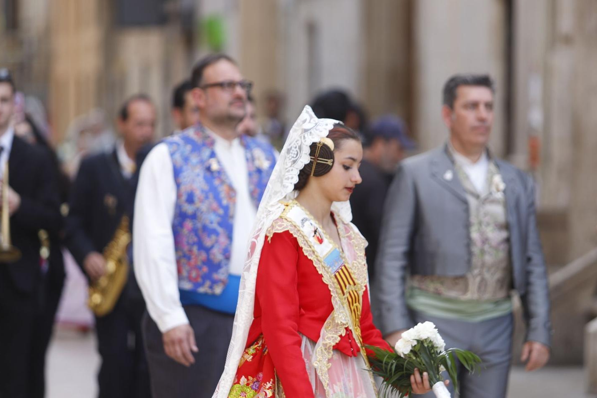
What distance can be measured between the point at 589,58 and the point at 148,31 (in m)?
27.7

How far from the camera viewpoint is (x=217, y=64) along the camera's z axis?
10033mm

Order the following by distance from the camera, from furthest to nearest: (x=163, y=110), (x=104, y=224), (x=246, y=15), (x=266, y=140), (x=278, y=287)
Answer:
(x=163, y=110) → (x=246, y=15) → (x=104, y=224) → (x=266, y=140) → (x=278, y=287)

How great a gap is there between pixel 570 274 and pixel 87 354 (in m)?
5.21

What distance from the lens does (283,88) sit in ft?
112

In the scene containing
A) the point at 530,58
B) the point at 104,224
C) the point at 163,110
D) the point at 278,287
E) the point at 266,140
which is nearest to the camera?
the point at 278,287

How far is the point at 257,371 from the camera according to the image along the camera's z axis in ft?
25.7

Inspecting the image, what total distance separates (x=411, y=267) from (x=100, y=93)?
46.6m

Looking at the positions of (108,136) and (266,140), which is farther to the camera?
(108,136)

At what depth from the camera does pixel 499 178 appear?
395 inches

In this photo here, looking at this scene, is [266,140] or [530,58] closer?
[266,140]

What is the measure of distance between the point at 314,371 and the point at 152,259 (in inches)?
75.9

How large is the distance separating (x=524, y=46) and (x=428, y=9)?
3939 millimetres

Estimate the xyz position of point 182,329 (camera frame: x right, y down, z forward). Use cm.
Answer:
(-51, 57, 938)

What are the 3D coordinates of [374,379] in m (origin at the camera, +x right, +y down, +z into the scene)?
(0.29, 0.69, 8.27)

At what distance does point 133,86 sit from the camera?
51.1 meters

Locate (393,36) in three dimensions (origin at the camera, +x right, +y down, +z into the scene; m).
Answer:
(1.27, -2.18, 28.78)

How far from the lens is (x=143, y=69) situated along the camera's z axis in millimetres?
49469

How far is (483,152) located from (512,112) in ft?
47.4

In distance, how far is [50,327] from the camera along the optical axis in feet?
49.5

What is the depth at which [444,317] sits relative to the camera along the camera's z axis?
9.90 meters

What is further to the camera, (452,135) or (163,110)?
(163,110)

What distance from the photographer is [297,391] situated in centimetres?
749
